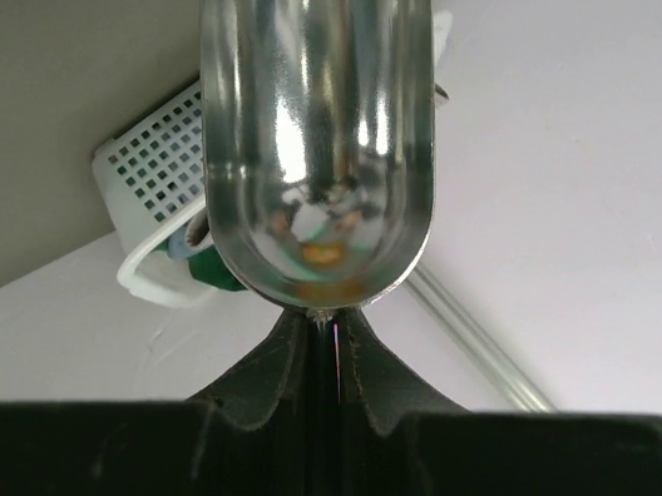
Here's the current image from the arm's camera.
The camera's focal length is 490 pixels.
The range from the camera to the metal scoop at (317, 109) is 10.1 centimeters.
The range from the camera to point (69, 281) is 52.1 centimeters.
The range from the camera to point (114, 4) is 29.1 centimeters.
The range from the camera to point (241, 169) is 10.6 centimeters.
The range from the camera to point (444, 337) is 70.7 centimeters.
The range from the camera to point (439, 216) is 65.9 centimeters.
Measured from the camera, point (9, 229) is 39.6 centimeters away.
